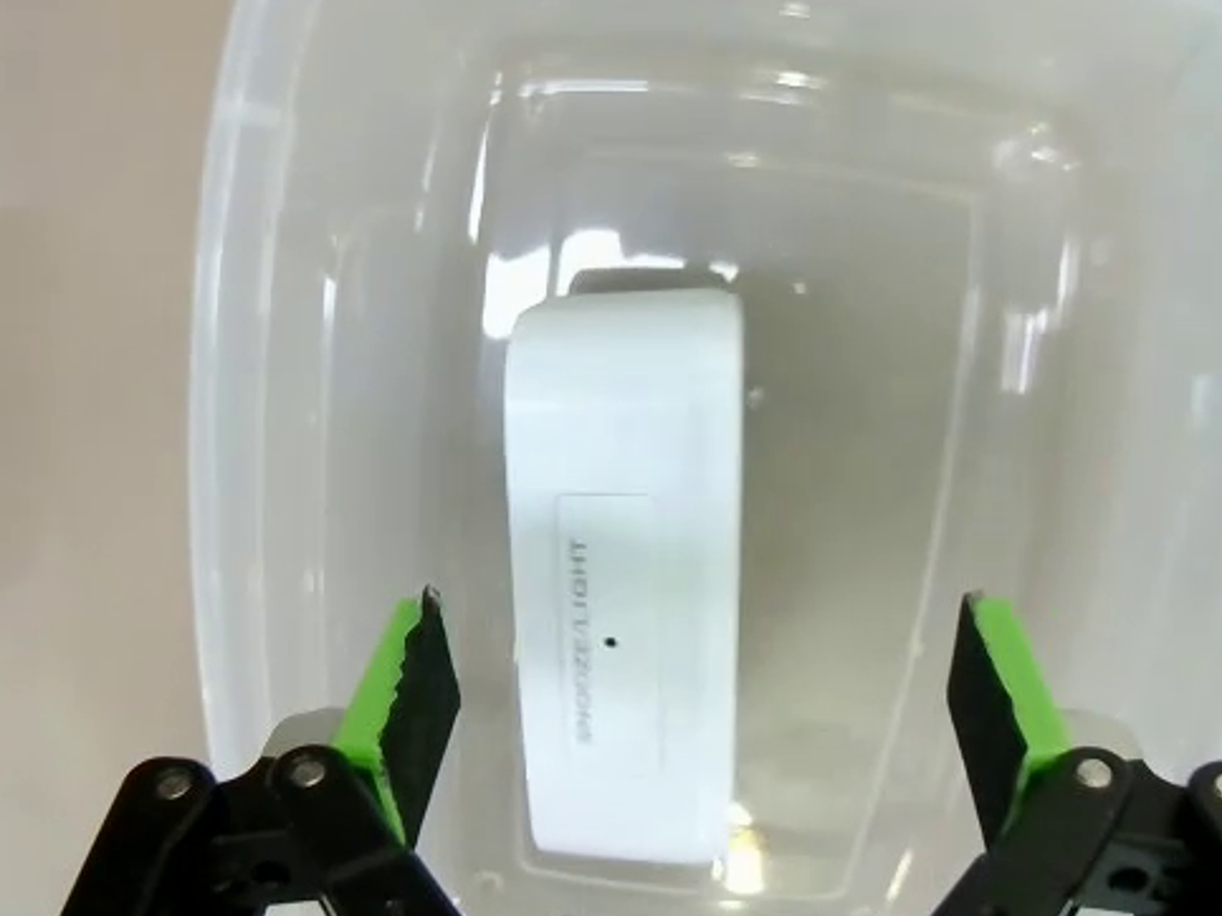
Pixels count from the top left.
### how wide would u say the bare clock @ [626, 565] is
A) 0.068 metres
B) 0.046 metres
B) 0.046 metres

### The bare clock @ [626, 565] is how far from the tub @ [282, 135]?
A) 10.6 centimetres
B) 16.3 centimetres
A) 10.6 centimetres

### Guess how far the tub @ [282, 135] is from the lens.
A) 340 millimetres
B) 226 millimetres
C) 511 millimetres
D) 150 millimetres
D) 150 millimetres

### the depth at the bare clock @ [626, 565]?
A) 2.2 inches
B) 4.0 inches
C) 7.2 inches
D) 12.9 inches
C) 7.2 inches

